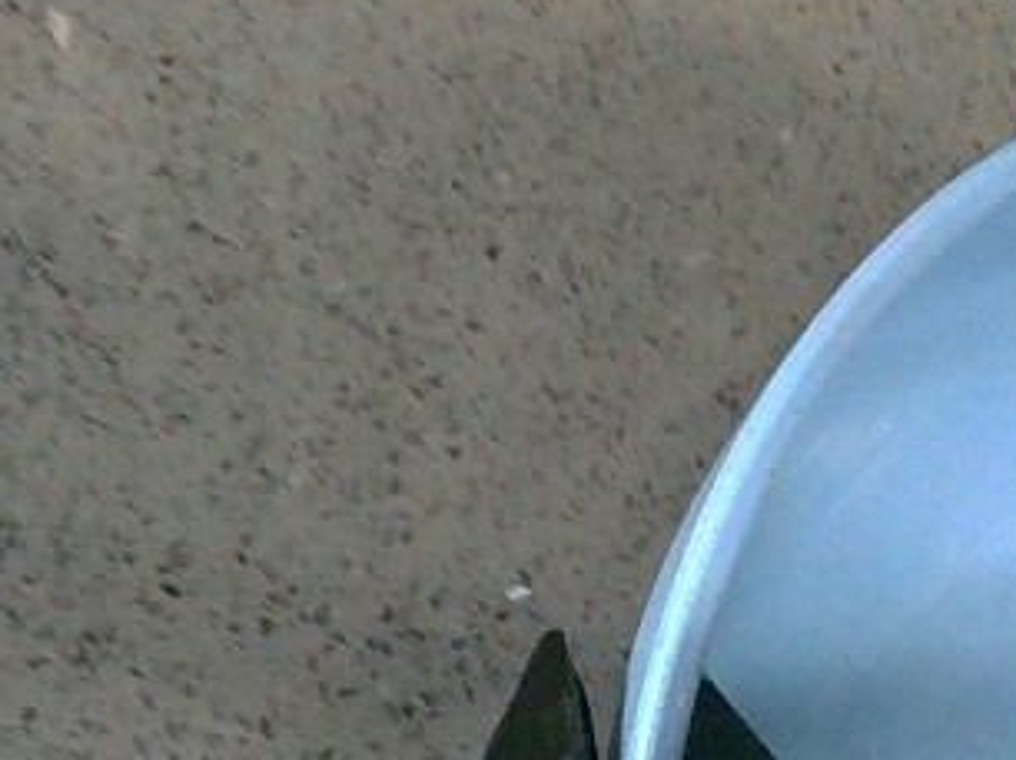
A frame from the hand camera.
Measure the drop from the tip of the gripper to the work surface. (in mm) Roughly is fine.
93
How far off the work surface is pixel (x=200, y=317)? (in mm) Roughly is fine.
0
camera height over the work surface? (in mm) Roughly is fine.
194
